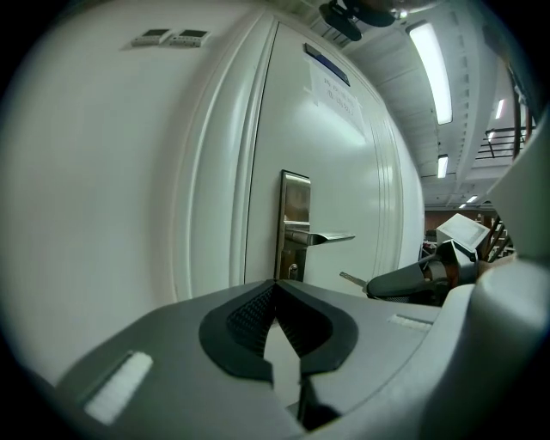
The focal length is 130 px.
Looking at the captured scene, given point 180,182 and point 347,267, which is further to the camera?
point 347,267

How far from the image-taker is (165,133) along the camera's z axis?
139 millimetres

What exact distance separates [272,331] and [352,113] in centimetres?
76.5

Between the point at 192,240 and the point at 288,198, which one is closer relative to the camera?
the point at 192,240

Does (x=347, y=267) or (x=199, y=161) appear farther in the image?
(x=347, y=267)

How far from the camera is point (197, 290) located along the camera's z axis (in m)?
0.160

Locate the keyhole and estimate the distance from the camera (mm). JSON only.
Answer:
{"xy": [292, 271], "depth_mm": 249}

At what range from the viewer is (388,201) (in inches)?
21.07

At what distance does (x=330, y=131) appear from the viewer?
12.43 inches

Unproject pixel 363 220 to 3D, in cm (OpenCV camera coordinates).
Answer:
(30.3, 1.0, 39.7)

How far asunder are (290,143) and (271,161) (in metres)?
0.069

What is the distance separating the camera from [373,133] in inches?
18.85

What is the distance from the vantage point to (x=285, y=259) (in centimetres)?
24.1

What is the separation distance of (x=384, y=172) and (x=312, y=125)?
1.672 ft

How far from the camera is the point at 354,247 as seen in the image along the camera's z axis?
37.4 centimetres

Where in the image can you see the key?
(351,279)

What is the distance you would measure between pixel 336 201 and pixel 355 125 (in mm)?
351

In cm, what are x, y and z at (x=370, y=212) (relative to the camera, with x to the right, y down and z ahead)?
(36.3, -1.9, 42.7)

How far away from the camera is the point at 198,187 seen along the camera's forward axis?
16.1 centimetres

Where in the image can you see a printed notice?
(330, 85)
